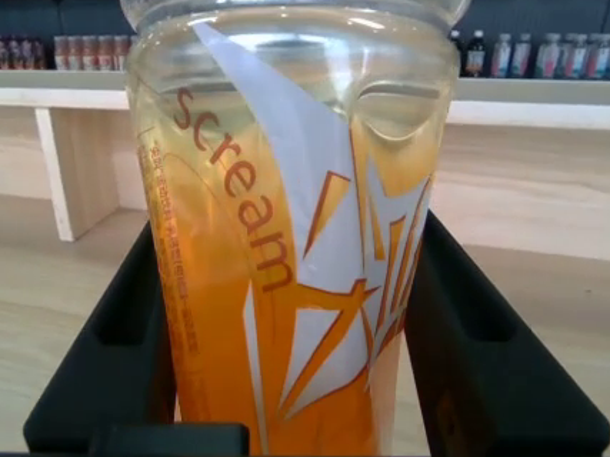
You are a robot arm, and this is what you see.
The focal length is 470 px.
the surface at (555, 294) depth from viewpoint: 40.1 cm.
the surface at (589, 10) ↔ the surface at (527, 54) distance: 23.4 cm.
depth reading for the surface at (110, 162): 51.2 cm.
the surface at (527, 54) z-depth: 155.9 cm.
